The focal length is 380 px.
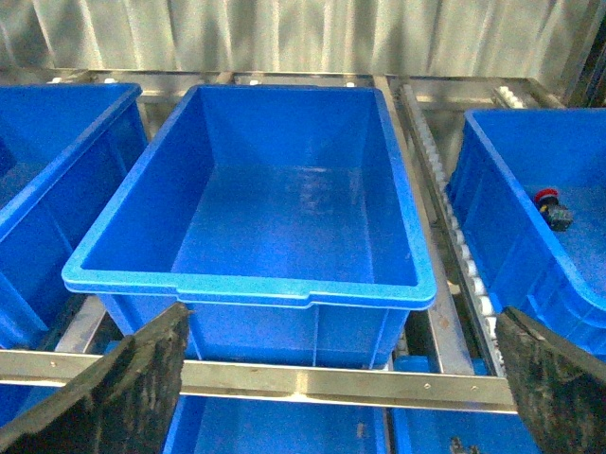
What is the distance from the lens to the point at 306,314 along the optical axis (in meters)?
0.385

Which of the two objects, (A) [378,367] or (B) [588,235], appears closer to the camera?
(A) [378,367]

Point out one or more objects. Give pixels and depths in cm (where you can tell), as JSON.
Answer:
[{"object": "large deep blue box", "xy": [249, 189], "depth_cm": 74.0}, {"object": "red button", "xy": [552, 209], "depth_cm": 66.1}, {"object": "metal rack", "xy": [311, 384]}]

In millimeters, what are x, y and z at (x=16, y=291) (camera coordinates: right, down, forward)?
(-323, 67, 420)

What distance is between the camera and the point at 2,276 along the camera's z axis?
40.8 centimetres

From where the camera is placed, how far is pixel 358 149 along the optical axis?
781 mm

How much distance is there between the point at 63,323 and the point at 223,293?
0.950 feet

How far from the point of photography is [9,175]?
777mm

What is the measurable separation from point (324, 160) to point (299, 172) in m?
0.058

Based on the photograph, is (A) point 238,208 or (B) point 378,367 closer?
(B) point 378,367

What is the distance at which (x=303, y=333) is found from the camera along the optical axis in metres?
0.409

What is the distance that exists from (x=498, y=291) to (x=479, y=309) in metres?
0.053

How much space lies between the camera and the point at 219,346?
0.435 metres

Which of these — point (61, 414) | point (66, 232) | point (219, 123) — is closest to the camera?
point (61, 414)

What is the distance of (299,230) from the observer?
64.7 centimetres

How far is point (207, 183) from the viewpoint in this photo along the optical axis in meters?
0.752

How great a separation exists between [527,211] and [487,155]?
14.7cm

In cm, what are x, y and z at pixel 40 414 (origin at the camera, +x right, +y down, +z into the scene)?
(-4.5, 3.1, 6.4)
